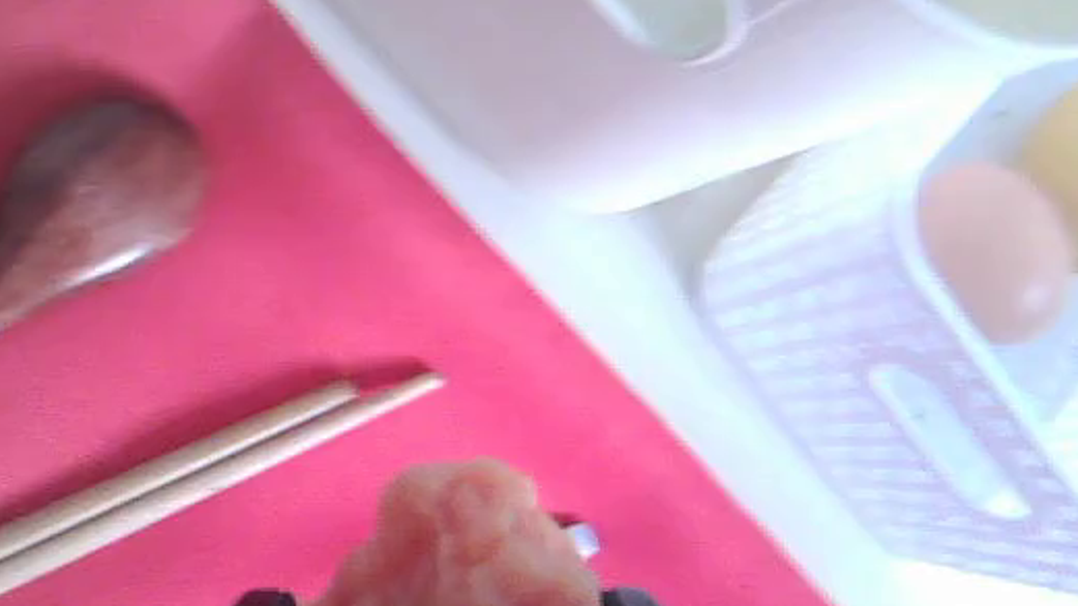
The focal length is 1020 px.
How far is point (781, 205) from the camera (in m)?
0.272
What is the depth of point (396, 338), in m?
0.265
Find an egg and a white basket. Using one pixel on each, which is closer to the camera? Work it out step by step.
Egg: at (996, 236), depth: about 29.7 cm
White basket: at (961, 447), depth: about 25.0 cm
Compare the depths: 25.0 < 29.7
Closer to the camera: white basket
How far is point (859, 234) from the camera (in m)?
0.230
